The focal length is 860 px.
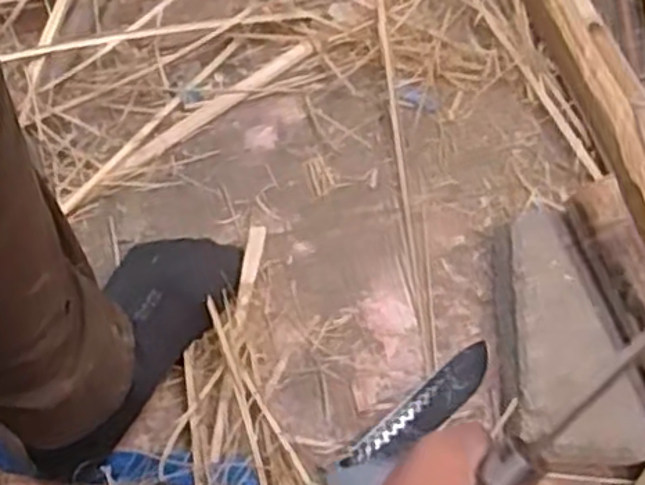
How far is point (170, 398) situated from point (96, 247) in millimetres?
158

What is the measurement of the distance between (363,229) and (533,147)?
0.593 feet

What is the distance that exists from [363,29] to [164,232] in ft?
0.899

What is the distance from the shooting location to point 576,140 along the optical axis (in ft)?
2.725

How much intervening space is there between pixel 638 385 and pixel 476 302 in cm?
15.0

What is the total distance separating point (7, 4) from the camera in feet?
2.698

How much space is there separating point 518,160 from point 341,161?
0.166m

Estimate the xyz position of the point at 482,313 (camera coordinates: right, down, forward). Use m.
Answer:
(0.140, 0.064, 0.769)

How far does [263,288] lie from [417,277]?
139mm

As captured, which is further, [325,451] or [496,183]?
[496,183]

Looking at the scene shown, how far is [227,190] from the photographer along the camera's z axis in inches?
31.61

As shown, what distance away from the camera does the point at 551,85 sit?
0.844 m

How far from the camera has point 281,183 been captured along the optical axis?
812 mm

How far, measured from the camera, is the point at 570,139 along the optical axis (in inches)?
32.73

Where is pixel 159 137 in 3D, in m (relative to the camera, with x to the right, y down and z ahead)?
(-0.154, -0.098, 0.814)

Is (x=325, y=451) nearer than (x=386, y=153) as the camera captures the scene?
Yes

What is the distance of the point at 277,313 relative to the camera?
76.2 centimetres

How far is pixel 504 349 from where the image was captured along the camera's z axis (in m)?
0.757

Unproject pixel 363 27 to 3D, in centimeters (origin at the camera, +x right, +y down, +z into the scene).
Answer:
(3.8, -20.5, 85.0)

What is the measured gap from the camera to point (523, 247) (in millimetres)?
742
